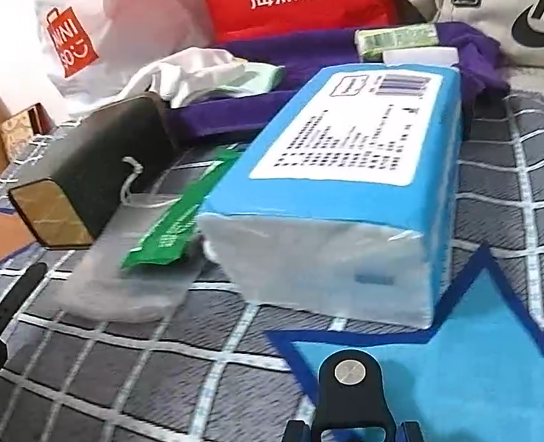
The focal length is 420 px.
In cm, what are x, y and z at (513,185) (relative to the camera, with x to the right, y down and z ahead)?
(13.3, -2.6, 20.8)

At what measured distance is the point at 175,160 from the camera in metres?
0.338

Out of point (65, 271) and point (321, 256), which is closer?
point (321, 256)

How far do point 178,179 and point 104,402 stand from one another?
7.05 inches

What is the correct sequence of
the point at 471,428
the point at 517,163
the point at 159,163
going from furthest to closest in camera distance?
the point at 159,163 → the point at 517,163 → the point at 471,428

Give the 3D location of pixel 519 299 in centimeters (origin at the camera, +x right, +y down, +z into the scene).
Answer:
(10.3, 2.9, 15.0)

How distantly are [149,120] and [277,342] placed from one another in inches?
8.59

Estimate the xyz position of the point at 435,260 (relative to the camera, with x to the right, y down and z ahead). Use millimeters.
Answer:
(59, 13, 142)

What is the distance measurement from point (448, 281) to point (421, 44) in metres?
0.271

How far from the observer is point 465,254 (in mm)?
177

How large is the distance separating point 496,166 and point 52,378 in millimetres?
280

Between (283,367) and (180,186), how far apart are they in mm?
181

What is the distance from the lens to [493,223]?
18.8 cm

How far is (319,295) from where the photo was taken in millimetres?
164

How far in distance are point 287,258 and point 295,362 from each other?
0.040 meters

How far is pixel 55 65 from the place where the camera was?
537 mm

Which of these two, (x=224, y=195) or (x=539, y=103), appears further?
(x=539, y=103)

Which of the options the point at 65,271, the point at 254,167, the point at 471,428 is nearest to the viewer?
the point at 471,428

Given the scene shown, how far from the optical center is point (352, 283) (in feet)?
0.494

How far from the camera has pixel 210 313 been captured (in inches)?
7.49

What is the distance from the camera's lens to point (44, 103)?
2.750ft

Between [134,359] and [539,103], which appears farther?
[539,103]

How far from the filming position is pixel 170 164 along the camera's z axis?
33.5 centimetres
